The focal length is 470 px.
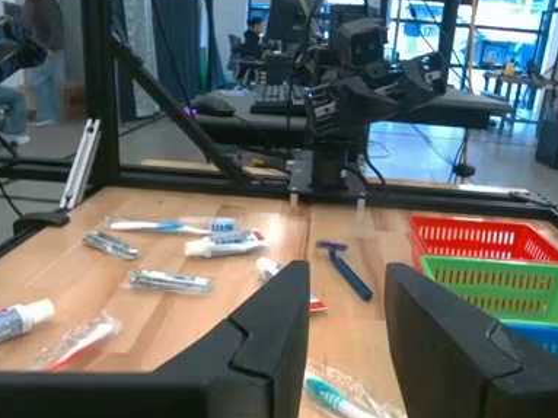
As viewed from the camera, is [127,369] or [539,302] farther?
[539,302]

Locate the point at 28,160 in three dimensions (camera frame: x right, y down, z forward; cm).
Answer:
(-42.1, -8.2, 82.4)

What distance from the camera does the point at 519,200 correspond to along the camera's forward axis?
0.78 m

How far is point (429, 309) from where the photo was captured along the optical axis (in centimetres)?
7.8

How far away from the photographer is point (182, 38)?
460.2cm

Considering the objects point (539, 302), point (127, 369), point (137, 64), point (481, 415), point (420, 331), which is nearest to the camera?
point (481, 415)

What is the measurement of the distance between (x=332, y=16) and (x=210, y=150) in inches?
11.26

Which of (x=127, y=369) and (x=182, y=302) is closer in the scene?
(x=127, y=369)

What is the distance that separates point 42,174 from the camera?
2.600 ft

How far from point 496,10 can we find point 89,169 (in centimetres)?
484.6

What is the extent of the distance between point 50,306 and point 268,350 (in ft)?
1.35

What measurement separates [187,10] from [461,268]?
183.61 inches

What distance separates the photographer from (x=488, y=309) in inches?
18.00

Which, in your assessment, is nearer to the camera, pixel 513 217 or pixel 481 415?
pixel 481 415

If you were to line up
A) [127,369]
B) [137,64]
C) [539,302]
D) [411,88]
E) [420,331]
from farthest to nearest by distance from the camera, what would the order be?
[137,64]
[411,88]
[539,302]
[127,369]
[420,331]

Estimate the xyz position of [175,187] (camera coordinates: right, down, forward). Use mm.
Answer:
(-165, -36, 779)

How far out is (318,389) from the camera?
0.34 m

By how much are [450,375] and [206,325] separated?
1.245ft

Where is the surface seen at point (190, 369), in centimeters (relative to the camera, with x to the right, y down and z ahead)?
(-1.1, 2.0, 6.0)

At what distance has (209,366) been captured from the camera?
0.06 m

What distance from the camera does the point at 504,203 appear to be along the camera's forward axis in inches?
30.04

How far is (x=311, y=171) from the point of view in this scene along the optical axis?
84.1cm

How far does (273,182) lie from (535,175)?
12.980 ft
